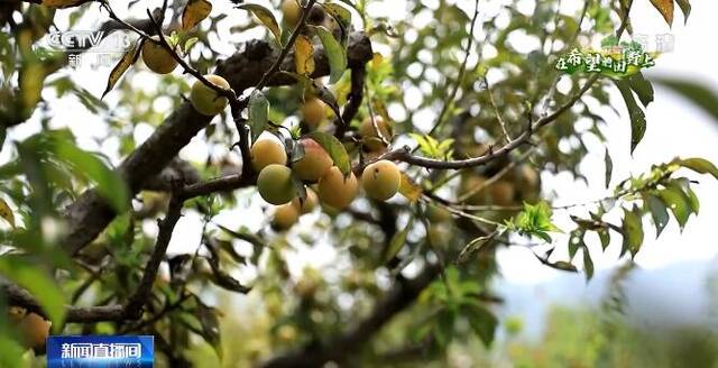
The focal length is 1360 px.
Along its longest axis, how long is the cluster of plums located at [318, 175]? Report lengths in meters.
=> 0.147
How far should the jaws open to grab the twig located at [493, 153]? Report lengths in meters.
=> 0.008
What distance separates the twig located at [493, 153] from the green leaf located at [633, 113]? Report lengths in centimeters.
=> 15.4
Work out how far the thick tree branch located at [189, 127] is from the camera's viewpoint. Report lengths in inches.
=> 62.3
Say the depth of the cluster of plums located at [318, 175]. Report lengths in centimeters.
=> 139.8
